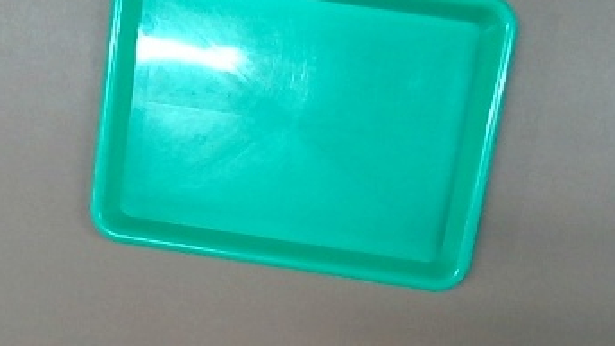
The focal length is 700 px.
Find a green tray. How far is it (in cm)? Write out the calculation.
Position in the image: (303, 115)
Endpoints: (104, 91), (493, 146)
Apparent size = √((493 − 104)² + (146 − 91)²) = 393 px
Physical size ≈ 33.6 cm
Depth = focal length × physical size / apparent size = 700 × 33.6 / 393 = 59.8 cm
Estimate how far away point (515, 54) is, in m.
0.595
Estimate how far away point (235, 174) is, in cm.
62.9
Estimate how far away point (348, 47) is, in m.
0.603
